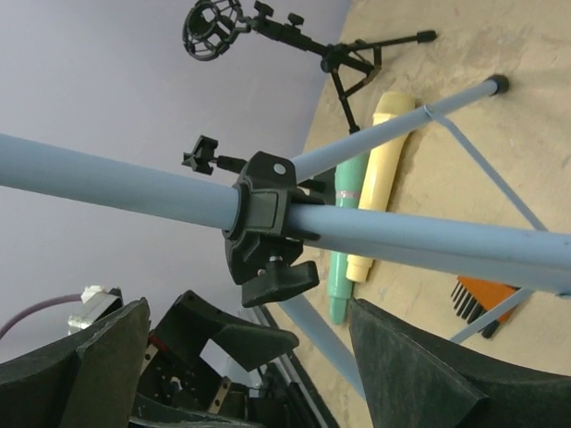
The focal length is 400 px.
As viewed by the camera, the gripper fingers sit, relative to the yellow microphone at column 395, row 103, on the left.
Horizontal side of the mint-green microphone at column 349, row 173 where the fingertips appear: left
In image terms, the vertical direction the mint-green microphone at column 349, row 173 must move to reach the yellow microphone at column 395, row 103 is up.
